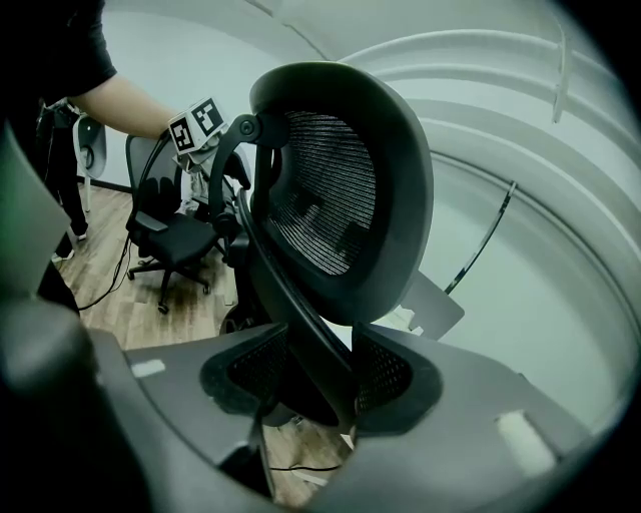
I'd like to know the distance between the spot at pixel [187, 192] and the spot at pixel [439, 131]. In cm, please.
approximately 191.1 cm
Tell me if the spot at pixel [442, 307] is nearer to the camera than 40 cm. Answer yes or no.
no
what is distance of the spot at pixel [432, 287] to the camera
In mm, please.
approximately 581 mm
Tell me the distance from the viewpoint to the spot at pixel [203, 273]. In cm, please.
approximately 114.1 cm
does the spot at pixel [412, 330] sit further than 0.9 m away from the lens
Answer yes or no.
no
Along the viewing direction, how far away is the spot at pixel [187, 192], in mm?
approximately 976 mm
